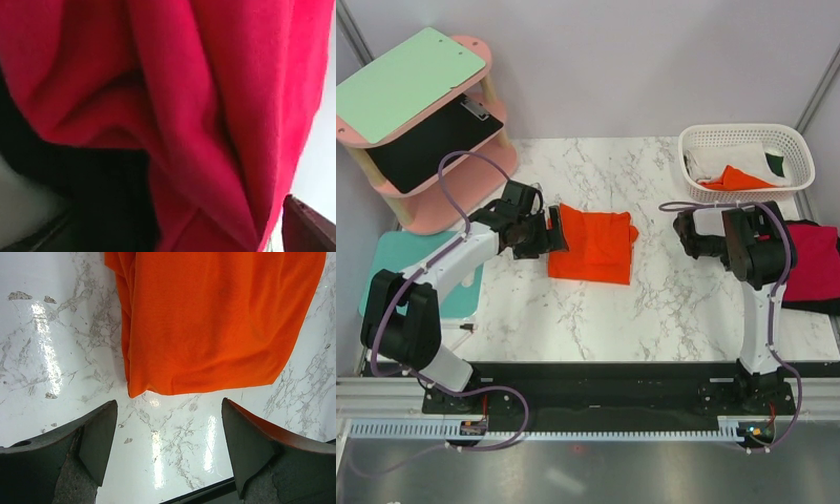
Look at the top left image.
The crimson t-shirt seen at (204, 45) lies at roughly 9.0 cm from the camera.
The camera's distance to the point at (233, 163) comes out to 10.0 cm.
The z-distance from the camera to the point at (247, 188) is 10.2 cm.
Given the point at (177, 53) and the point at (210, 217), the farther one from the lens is the point at (210, 217).
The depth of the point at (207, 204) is 10.3 cm.
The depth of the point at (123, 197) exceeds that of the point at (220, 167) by 2.8 cm.
